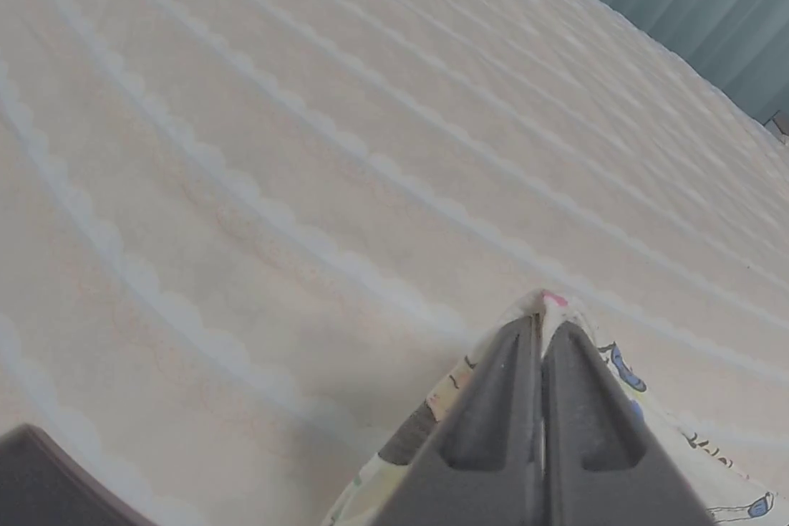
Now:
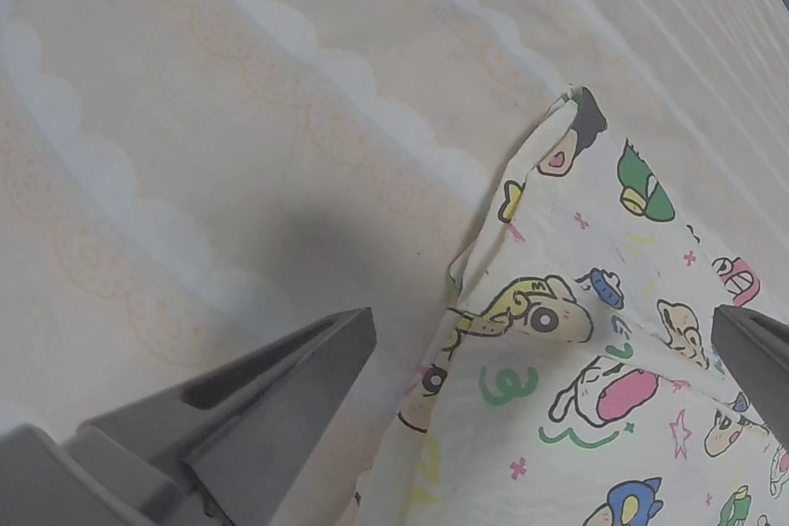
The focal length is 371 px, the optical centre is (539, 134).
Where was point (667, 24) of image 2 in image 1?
[540, 245]
